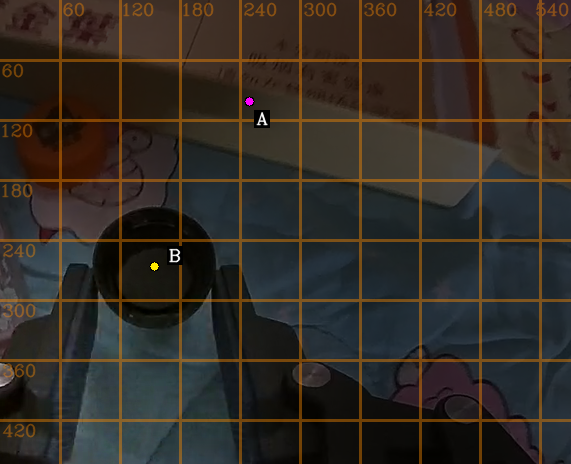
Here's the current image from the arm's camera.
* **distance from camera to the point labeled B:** 12 cm.
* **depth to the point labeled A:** 15 cm.
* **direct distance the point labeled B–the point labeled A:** 6 cm.
